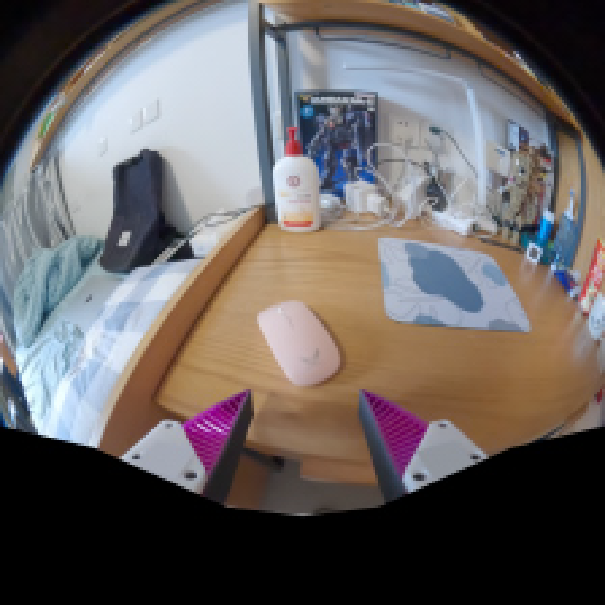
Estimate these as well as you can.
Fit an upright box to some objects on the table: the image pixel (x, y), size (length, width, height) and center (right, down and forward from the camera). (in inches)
pink computer mouse: [303, 349]; [4.2, 2.4, 0.8]; [-0.3, 1.6, 10.0] in

